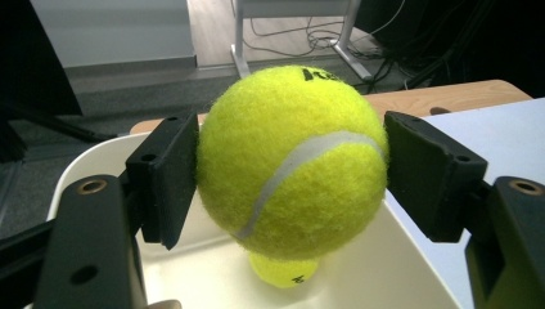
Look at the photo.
How far does the spot at 297,27 lie from the point of view of this shot (metres)? Digits only.
=> 2.27
How far does the spot at 90,99 lie from the point of view of this shot (metres)? Digits only.
=> 1.42
How far does the spot at 147,224 lie from the point of view of this shot (metres)? Digits only.
=> 0.08
How far does the spot at 498,54 lie from the point of view of this shot (metres)? Digits only.
=> 1.30
How far does the spot at 21,107 lie from the point of view of this shot (metres)? Digits only.
=> 1.04
